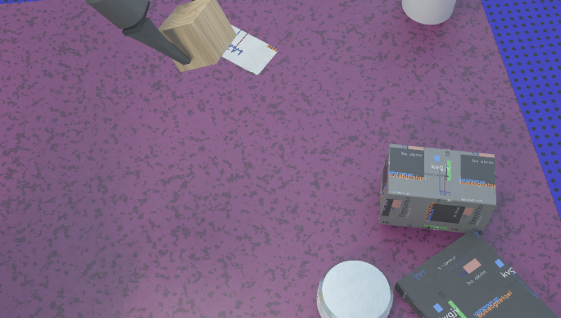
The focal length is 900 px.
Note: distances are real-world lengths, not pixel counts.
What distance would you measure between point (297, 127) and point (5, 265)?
40.4 cm

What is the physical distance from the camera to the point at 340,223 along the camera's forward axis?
1098 mm

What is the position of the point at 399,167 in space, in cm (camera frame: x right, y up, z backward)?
(13.9, -1.0, -105.8)

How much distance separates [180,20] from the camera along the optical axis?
2.764ft

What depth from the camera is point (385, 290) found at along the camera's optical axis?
101.5 centimetres

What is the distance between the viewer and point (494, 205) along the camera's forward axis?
40.84 inches

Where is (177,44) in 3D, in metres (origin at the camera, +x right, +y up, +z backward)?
(-0.098, 0.108, -0.848)

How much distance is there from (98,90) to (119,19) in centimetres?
42.5

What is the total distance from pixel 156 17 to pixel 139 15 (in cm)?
49.0

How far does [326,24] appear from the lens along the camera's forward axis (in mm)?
1268

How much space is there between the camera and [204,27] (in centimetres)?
83.6

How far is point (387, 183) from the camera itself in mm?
1050

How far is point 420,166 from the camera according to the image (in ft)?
3.476

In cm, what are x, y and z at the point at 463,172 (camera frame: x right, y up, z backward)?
(21.5, -1.6, -105.8)

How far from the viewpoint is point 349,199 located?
111.7cm

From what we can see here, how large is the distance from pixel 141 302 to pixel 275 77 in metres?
0.365
